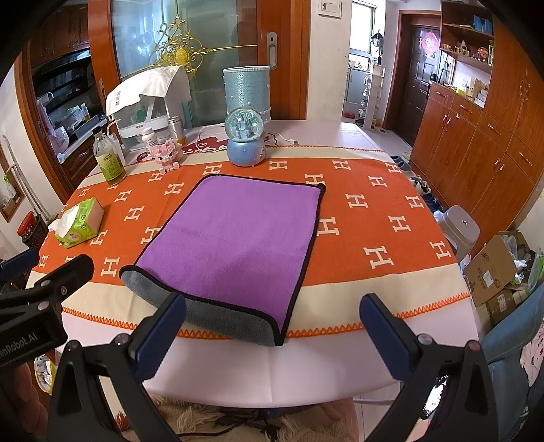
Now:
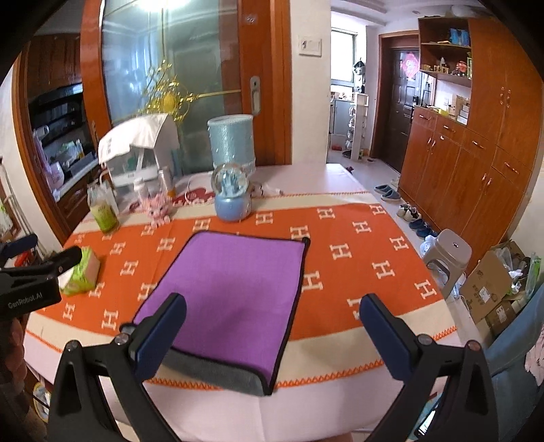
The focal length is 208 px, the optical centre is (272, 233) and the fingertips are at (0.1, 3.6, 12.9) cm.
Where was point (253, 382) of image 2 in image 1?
[263, 329]
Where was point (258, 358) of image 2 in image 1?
[269, 303]
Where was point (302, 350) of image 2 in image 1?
[316, 297]
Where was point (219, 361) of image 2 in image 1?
[226, 305]
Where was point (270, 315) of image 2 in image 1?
[283, 257]
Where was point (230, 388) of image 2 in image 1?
[237, 337]
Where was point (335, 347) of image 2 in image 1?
[352, 296]
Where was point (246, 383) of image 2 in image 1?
[255, 330]
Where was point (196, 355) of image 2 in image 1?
[202, 299]
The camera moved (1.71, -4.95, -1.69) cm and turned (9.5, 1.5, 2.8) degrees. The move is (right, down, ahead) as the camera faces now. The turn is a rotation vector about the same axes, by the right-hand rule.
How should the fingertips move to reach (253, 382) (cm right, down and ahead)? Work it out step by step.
Match in image 1: (263, 329)
Lens distortion: too large to triangulate
Estimated depth ≈ 24.2 cm
Right of the camera ≈ -2.8 cm
Down from the camera ≈ 21.2 cm
From the fingertips = (right, down, depth) - fingertips = (-2.8, 21.2, 24.2) - (0.1, 3.6, 12.9) = (-2.9, 17.6, 11.3) cm
Between the fingers? no
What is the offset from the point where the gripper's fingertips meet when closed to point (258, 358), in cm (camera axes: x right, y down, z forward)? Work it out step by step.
Match in image 1: (269, 303)
Lens distortion: too large to triangulate
Estimated depth ≈ 28.6 cm
Right of the camera ≈ -2.3 cm
Down from the camera ≈ 19.6 cm
From the fingertips = (right, down, depth) - fingertips = (-2.3, 19.6, 28.6) - (0.1, 3.6, 12.9) = (-2.4, 16.0, 15.7) cm
Between the fingers? no
